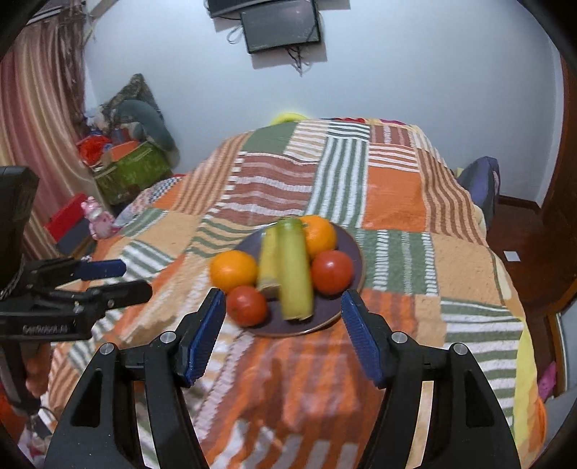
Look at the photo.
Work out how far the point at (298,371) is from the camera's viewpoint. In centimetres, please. ~18.5 centimetres
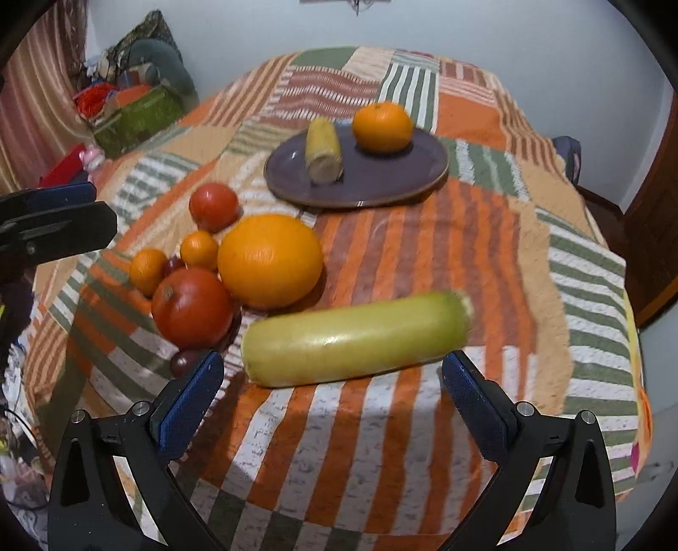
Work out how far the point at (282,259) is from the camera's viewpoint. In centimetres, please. ~13.5 centimetres
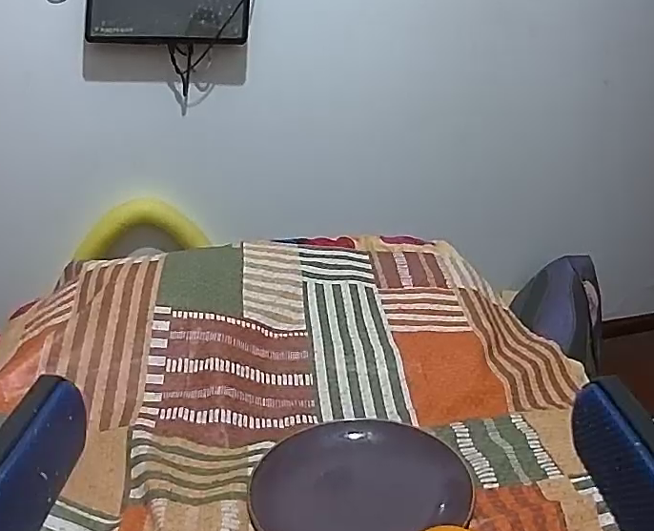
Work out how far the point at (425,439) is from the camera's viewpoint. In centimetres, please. ~54.2 centimetres
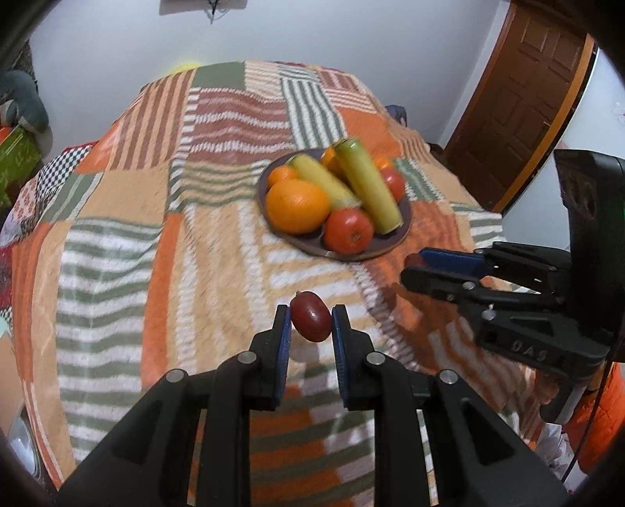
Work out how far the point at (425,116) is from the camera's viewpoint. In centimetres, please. ~161.4 centimetres
